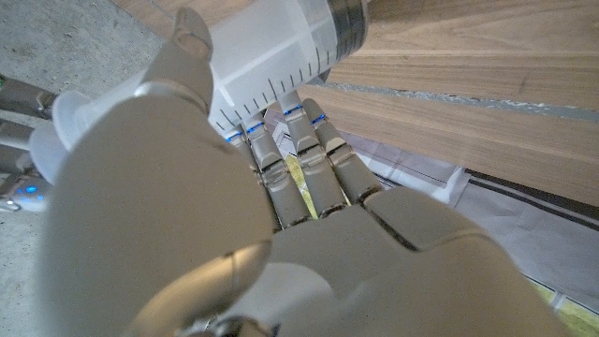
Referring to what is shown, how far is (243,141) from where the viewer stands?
0.461 ft

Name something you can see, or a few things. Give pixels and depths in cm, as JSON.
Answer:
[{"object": "syringe", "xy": [282, 56], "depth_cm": 11.7}]

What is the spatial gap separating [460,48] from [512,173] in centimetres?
30.5

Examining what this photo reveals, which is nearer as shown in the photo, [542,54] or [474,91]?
[542,54]

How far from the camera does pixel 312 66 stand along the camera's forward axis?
127 millimetres

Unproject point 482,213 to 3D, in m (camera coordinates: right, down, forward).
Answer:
(0.360, 0.071, 0.402)

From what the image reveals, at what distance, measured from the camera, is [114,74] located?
560mm

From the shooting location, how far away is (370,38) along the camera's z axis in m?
0.220

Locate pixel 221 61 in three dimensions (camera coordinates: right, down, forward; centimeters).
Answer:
(-4.0, -5.5, 11.3)

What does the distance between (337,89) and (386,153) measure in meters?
0.243

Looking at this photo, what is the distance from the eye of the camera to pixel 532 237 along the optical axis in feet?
1.174

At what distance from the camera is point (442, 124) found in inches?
12.29

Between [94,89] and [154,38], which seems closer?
[94,89]

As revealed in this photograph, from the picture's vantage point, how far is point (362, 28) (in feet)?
0.399

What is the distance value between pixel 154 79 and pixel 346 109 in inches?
16.32

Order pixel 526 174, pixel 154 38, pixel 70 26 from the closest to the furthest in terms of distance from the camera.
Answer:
pixel 526 174, pixel 70 26, pixel 154 38

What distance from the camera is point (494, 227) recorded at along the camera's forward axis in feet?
1.266

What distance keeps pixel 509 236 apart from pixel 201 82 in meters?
0.527
